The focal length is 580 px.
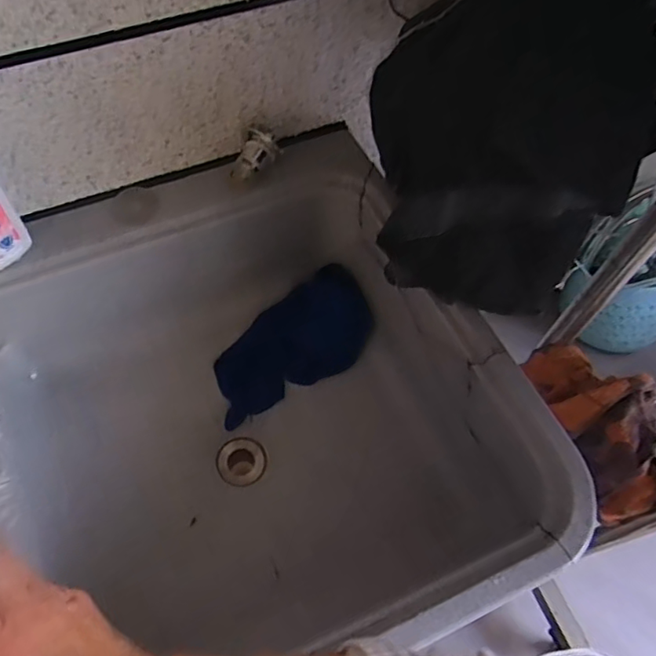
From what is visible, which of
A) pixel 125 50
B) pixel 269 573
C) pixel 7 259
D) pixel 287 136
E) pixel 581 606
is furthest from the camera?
pixel 581 606

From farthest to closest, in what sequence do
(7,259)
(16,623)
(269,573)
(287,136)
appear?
(287,136), (269,573), (7,259), (16,623)

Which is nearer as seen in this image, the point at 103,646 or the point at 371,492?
the point at 103,646

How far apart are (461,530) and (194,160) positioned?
536mm

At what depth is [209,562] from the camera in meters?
0.662

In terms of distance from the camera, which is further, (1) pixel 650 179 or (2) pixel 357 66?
(1) pixel 650 179

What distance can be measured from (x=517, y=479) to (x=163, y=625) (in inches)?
16.19

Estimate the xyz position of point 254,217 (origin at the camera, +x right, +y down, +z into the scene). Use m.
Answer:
(-0.100, -0.149, 0.775)

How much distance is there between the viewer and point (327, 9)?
618 millimetres

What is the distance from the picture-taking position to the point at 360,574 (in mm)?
665

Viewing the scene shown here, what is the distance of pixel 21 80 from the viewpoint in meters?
0.522

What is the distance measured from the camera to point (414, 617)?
478mm

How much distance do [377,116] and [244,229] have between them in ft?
1.020

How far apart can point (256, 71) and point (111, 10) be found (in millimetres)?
178

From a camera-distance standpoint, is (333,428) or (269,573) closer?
(269,573)

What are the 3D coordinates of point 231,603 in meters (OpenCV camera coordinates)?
(-0.109, 0.310, 0.643)

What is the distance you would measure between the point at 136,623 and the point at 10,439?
0.855ft

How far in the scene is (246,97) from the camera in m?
0.667

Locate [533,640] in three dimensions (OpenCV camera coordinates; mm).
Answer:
(439, 672, 1274)

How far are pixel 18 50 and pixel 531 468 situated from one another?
2.049 feet

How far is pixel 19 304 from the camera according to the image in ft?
2.236

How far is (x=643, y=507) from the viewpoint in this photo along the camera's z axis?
0.844 metres

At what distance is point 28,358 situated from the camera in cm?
70.1
